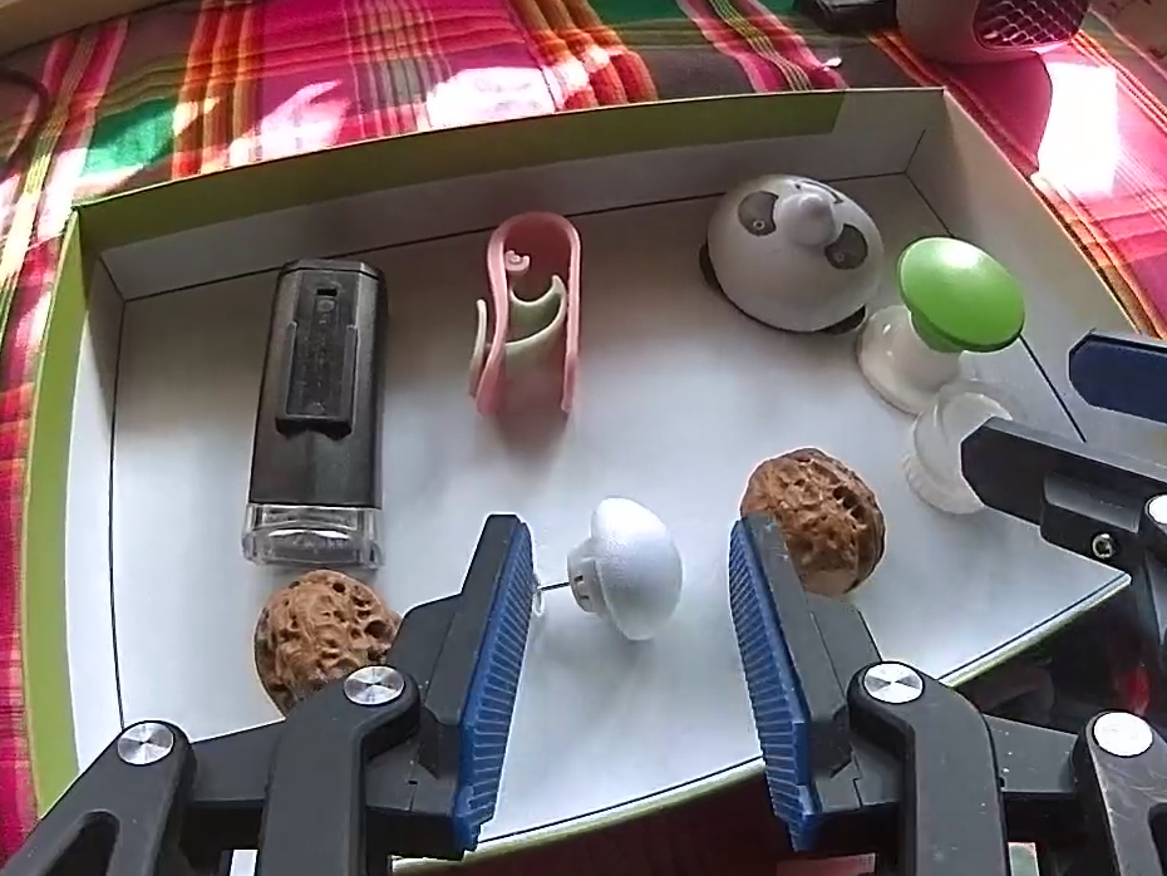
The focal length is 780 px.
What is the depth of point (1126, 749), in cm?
6.1
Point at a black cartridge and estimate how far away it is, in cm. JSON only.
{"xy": [315, 411], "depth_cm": 13.8}
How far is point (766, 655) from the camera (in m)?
0.089
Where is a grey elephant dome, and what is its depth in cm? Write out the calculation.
Position in the image: (792, 254)
Opposite edges: (772, 328), (814, 181)
Span in pixels = sqrt((814 - 772)^2 + (328 - 181)^2) = 153 px
Physical span ≈ 3.8 cm
Depth = focal length * physical span / span in pixels = 780 * 3.8 / 153 = 19.4 cm
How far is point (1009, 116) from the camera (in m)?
0.279
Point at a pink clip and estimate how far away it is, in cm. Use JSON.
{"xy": [531, 316], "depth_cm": 16.9}
